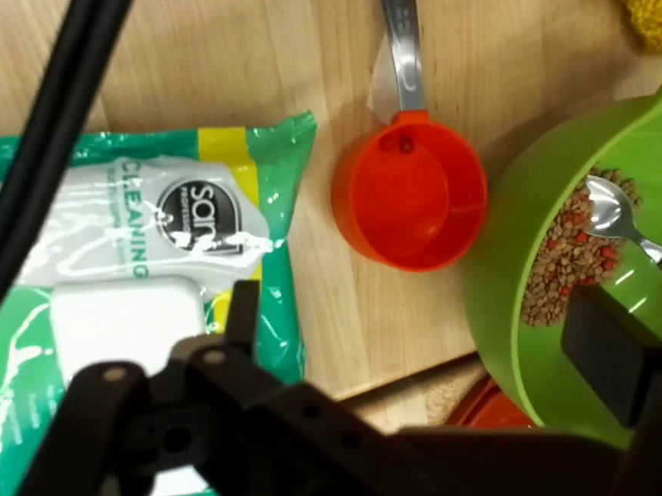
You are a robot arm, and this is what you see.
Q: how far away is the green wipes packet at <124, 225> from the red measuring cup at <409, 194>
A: roughly 0.152m
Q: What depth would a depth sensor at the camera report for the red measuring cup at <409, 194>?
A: roughly 0.304m
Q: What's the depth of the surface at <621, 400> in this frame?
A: roughly 0.135m
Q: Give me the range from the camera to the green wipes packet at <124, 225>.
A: roughly 0.216m
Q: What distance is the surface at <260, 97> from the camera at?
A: roughly 0.269m
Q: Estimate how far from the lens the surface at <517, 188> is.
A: roughly 0.271m
